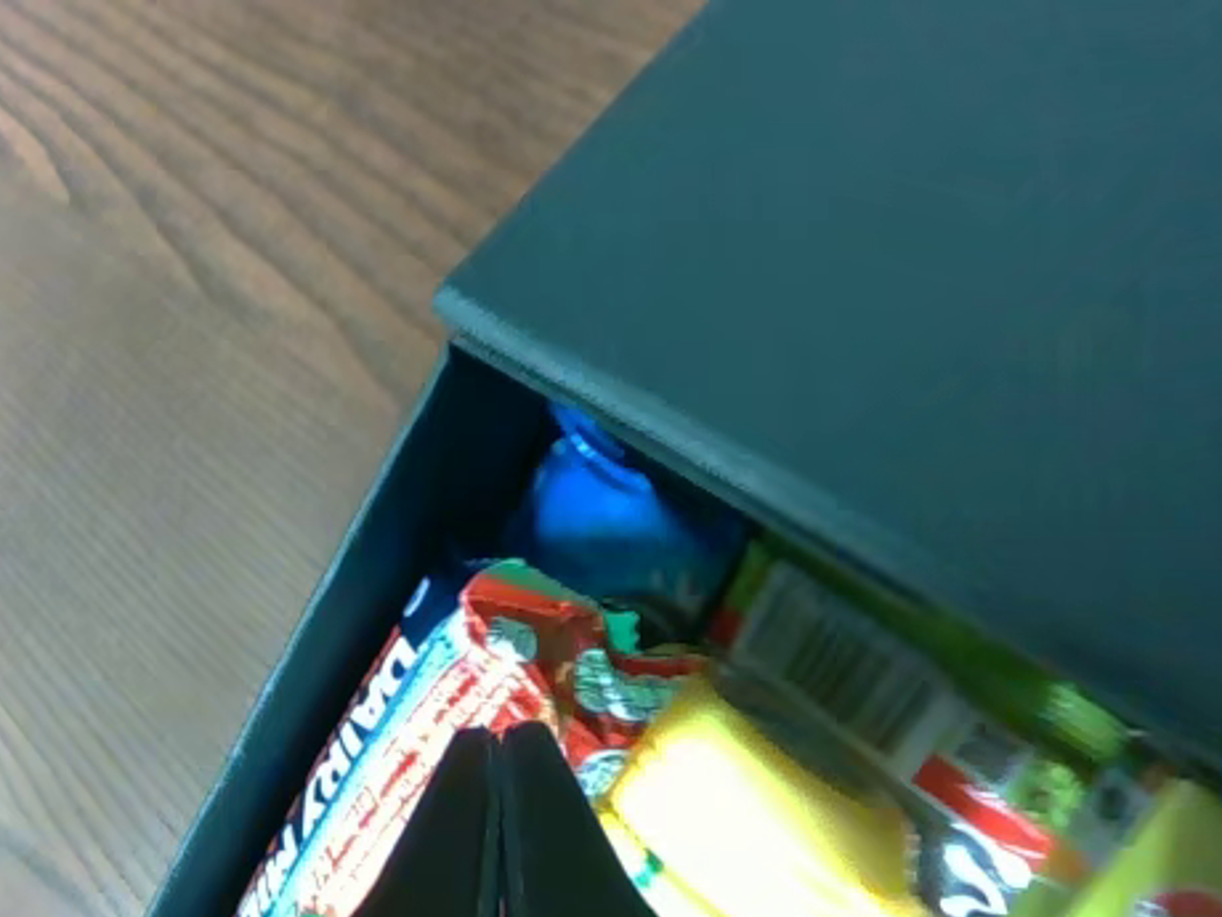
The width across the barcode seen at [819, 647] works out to 0.7 inches.
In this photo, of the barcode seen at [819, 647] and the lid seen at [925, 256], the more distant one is the barcode.
